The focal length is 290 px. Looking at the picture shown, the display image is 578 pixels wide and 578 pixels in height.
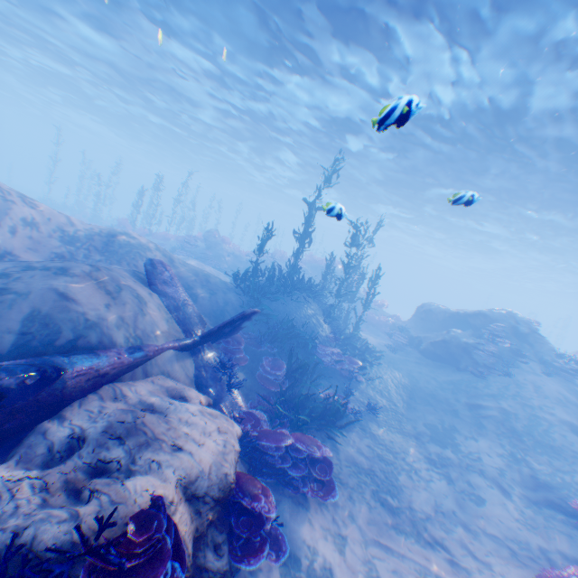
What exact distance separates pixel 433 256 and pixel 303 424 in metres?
60.3

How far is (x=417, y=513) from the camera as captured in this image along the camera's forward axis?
7.65m

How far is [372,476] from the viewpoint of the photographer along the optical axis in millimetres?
8195

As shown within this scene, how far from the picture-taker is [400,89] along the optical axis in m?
13.6

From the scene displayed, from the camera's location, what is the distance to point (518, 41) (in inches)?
373

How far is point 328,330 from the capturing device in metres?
14.1

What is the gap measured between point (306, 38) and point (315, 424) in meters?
15.4

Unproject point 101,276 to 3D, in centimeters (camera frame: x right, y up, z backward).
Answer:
(-391, 25, -602)

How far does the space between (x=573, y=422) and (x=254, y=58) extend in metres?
21.8

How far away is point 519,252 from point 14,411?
44.0 m

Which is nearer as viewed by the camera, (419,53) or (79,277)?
(79,277)

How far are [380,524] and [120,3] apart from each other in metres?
23.6

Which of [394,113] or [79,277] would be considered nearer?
[394,113]

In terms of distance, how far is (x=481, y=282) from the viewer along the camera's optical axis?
2908 inches

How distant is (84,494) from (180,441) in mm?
1188

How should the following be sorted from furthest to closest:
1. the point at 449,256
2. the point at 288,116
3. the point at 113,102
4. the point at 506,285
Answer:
1. the point at 506,285
2. the point at 449,256
3. the point at 113,102
4. the point at 288,116

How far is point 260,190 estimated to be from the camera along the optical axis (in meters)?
50.9

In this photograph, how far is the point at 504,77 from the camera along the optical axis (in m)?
11.0

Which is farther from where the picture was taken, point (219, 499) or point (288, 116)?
point (288, 116)

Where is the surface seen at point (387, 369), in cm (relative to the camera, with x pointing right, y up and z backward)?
(476, -389, -1390)

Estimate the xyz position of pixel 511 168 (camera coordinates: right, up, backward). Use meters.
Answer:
(13.12, 7.11, -17.03)

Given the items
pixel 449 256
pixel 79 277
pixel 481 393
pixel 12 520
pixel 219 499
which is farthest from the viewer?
pixel 449 256

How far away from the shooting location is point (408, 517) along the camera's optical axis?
24.5 feet
